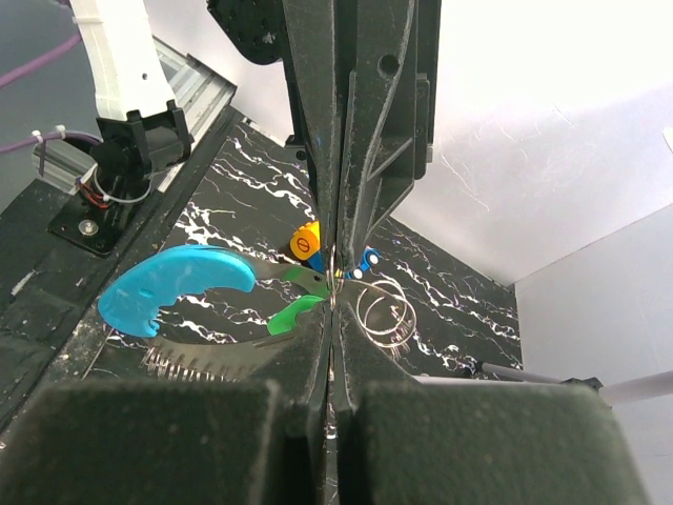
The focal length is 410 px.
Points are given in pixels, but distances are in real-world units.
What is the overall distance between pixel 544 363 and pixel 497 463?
888 mm

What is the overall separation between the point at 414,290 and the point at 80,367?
52.9 cm

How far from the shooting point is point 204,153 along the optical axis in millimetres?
637

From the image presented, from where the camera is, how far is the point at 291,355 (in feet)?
0.309

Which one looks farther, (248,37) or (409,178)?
(248,37)

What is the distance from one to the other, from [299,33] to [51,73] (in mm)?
565

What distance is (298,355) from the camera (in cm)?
9.4

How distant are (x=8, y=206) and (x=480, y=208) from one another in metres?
0.754

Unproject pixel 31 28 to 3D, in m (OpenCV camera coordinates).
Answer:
(-0.428, -0.318, 0.571)

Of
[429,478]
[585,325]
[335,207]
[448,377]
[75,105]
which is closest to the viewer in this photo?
[429,478]

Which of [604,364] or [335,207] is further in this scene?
[604,364]

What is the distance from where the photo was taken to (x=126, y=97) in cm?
39.7

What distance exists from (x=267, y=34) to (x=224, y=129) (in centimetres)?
44.9

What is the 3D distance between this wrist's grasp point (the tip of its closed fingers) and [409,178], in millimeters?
91

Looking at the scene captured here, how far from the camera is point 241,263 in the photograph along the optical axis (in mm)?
165

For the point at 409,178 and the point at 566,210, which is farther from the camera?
the point at 566,210

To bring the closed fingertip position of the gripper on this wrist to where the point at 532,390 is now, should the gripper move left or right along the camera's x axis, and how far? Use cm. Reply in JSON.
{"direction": "right", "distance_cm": 1.8}

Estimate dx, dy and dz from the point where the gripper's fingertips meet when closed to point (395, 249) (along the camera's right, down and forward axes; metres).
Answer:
(0.113, -0.033, 0.631)

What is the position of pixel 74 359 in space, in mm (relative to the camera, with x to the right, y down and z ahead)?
(-272, 106, 422)

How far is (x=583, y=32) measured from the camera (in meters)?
0.563

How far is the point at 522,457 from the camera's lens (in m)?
0.030

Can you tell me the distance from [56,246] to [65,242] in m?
0.011

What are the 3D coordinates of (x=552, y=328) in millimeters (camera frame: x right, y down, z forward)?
(434, 145, 824)

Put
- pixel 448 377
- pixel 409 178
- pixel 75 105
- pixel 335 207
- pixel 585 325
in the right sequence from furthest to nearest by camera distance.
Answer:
pixel 585 325
pixel 448 377
pixel 75 105
pixel 409 178
pixel 335 207

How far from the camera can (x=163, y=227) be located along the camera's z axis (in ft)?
1.772

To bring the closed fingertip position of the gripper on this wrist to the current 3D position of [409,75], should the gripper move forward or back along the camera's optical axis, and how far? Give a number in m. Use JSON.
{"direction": "forward", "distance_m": 0.030}

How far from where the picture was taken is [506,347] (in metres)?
0.828
